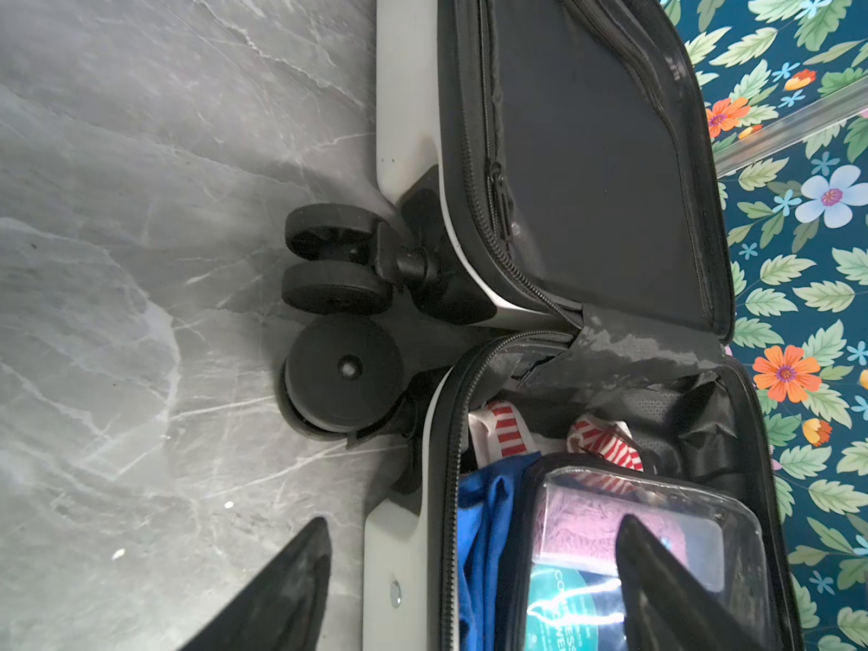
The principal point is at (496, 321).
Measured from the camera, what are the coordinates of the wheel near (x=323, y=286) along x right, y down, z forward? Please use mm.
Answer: (-77, -19, 177)
